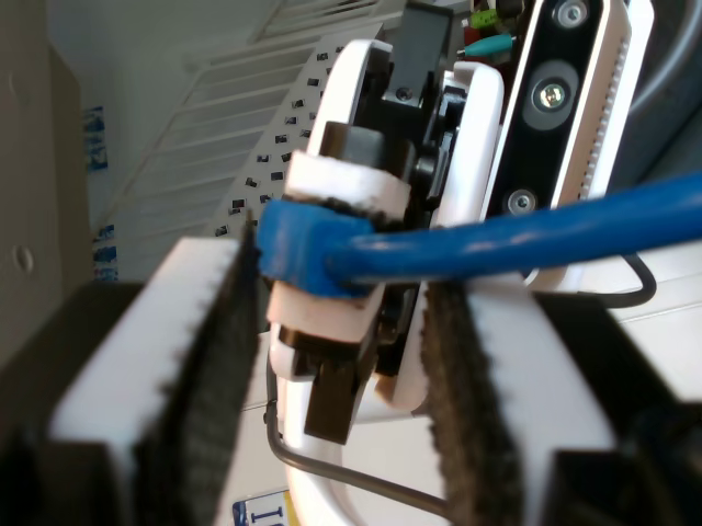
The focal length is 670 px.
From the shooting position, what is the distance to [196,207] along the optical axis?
3262 mm

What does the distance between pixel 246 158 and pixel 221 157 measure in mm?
125

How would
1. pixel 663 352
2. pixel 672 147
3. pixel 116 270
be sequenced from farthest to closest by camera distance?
1. pixel 116 270
2. pixel 663 352
3. pixel 672 147

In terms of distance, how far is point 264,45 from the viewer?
139.14 inches

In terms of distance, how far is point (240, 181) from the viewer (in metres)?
3.322

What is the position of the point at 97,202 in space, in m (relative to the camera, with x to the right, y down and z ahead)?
(-1.245, -0.278, 3.196)

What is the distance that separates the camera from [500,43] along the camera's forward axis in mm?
3026

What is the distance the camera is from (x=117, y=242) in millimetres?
3156

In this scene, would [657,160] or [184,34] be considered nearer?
[657,160]

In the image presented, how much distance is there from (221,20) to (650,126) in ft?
9.249

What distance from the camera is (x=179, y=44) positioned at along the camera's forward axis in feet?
11.255

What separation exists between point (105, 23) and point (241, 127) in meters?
0.834

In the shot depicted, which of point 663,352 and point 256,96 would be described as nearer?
point 663,352

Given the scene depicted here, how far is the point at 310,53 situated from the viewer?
3.585 m

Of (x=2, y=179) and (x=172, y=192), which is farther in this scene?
(x=172, y=192)

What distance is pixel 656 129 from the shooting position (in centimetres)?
117.8

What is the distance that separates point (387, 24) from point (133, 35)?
4.434 feet

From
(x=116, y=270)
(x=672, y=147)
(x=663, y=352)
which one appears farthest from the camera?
(x=116, y=270)

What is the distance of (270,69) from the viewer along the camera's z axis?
3.516 meters

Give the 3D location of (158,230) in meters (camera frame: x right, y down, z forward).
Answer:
(-0.958, -0.143, 3.203)

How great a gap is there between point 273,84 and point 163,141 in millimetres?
639

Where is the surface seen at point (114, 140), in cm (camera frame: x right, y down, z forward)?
(-119.4, -58.6, 328.6)

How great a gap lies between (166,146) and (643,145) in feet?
8.488
